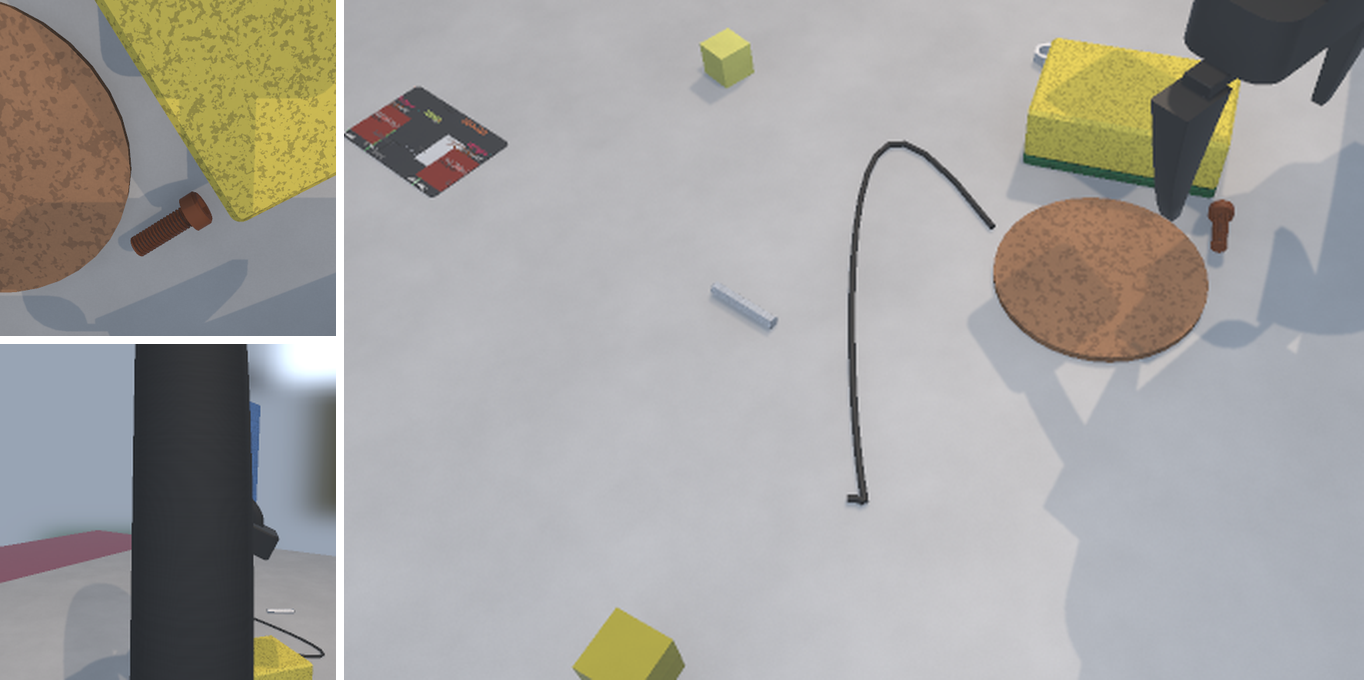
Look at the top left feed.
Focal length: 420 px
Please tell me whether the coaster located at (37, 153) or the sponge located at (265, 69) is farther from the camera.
the coaster
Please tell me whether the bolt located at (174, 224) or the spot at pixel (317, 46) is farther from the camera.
the bolt located at (174, 224)
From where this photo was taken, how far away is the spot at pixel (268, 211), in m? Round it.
approx. 0.15 m
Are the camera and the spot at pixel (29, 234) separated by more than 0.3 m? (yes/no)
no
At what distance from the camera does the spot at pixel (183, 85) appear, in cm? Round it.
approx. 9 cm
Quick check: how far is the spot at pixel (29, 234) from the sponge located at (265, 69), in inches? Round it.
approx. 4 in
